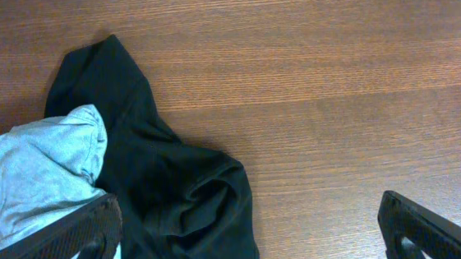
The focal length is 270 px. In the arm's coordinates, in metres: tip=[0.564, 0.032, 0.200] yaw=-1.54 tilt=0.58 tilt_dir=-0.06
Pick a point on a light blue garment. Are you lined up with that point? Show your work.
Light blue garment: at (46, 156)
Where the gripper would land: (239, 166)
Error right in the image ≈ -0.179 m
Error up in the image ≈ 0.010 m
Image right, in the arm's axes = (cos(yaw), sin(yaw)) = (cos(-1.54), sin(-1.54)) = (0.031, -1.000)
Image up, in the arm's axes = (-sin(yaw), cos(yaw)) = (1.000, 0.031)
Move = error right × image right + error up × image up = -0.179 × (0.031, -1.000) + 0.010 × (1.000, 0.031) = (0.004, 0.179) m
Target = tip + move = (0.564, 0.032) + (0.004, 0.179) = (0.568, 0.211) m
Length of the move = √(0.004² + 0.179²) = 0.179 m
Lined up (within 0.02 m)? 0.179 ≥ 0.02, so no
